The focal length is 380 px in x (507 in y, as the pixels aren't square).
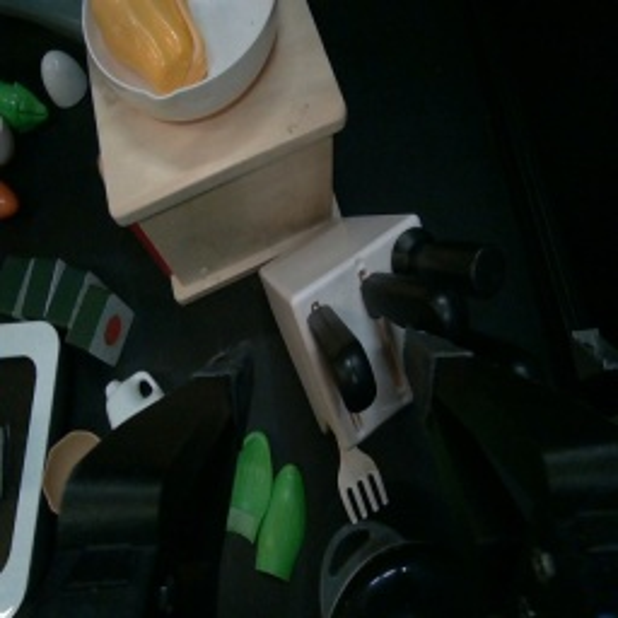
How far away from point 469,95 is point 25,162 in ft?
1.370

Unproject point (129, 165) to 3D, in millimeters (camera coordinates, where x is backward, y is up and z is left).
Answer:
(-215, 61, 104)

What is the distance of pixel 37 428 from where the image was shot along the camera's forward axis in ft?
0.833

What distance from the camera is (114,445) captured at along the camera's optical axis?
3.15 inches

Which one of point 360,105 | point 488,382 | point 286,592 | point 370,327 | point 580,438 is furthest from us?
point 360,105

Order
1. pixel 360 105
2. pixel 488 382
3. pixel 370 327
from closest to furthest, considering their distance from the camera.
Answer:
pixel 488 382, pixel 370 327, pixel 360 105

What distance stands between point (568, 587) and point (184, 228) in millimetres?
234

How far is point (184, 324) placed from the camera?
29.9 cm

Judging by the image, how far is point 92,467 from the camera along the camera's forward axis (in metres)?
0.074

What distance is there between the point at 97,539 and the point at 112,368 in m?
0.249

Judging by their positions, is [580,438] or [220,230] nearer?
[580,438]

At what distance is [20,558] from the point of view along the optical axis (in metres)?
0.231

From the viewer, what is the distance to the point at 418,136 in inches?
13.62

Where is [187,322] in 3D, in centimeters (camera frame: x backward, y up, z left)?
(-29.9, -0.9, 9.8)

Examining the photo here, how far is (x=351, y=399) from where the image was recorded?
130 millimetres

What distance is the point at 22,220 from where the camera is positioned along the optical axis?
33.0 cm

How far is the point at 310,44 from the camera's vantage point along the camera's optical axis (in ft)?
0.744

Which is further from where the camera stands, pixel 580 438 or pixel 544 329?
pixel 544 329

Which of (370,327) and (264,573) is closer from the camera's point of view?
(370,327)

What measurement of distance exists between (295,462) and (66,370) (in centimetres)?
17.8

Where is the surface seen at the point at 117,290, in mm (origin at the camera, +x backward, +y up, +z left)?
(-309, 10, 159)

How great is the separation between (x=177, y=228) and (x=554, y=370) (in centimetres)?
28.2

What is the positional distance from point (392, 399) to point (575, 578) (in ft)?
0.401
